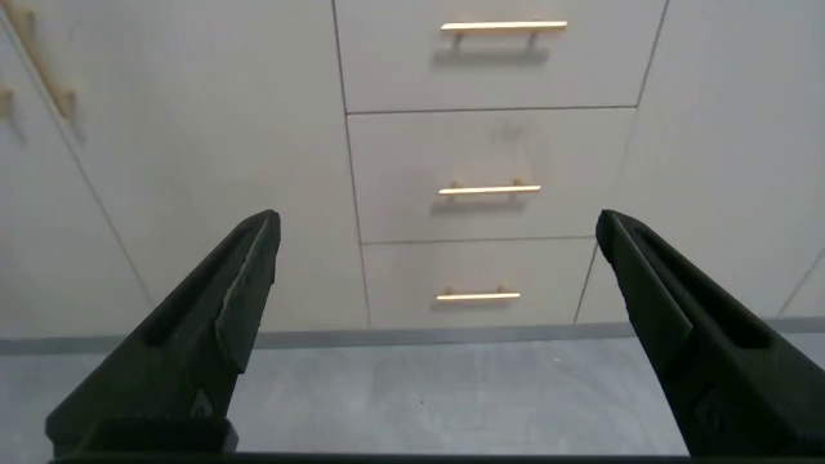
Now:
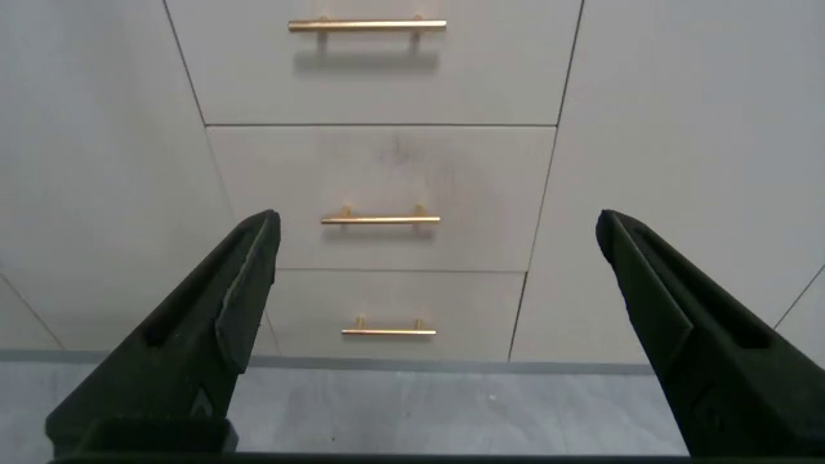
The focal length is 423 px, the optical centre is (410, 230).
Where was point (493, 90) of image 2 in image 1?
[589, 77]
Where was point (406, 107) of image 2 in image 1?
[518, 93]
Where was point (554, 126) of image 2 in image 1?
[635, 107]
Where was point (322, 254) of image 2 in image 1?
[427, 227]
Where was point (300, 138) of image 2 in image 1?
[427, 123]
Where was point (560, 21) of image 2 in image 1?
[647, 20]
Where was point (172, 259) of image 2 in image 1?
[289, 240]
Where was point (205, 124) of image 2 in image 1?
[347, 113]
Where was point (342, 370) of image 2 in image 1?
[425, 341]
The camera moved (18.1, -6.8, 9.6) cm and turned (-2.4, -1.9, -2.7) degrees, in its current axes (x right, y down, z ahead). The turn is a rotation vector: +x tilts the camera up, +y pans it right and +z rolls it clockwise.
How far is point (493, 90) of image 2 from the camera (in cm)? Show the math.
Same point in image 1: (589, 77)
Lens distortion: small
Without the rotation = (589, 77) rotated by (2.4, 1.9, 2.7) degrees = (617, 63)
Parallax in x = 617 − 493 = 124 px
Pixels from centre = 617 − 410 = 207 px
Depth = (focal length × move right − pixels from centre × move ahead) / parallax = (423 × 18.1 − 207 × 9.6) / 124 = (7656.3 − 1987.2) / 124 = 5669.1 / 124 = 45.7 cm
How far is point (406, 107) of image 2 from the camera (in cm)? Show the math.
Same point in image 1: (518, 93)
Lens distortion: small
Without the rotation = (518, 93) rotated by (2.4, 1.9, 2.7) degrees = (542, 77)
Parallax in x = 542 − 406 = 136 px
Pixels from centre = 542 − 410 = 132 px
Depth = (focal length × move right − pixels from centre × move ahead) / parallax = (423 × 18.1 − 132 × 9.6) / 136 = (7656.3 − 1267.2) / 136 = 6389.1 / 136 = 47.0 cm
